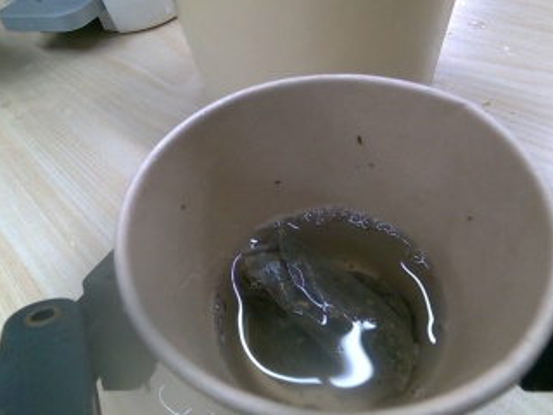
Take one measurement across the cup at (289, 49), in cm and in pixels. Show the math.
True span ≈ 12.4 cm
Edges: (190, 49), (439, 49)
Apparent span = 439 − 190 = 249 px
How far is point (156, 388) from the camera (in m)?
0.11
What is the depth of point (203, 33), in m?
0.17
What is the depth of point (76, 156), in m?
0.20
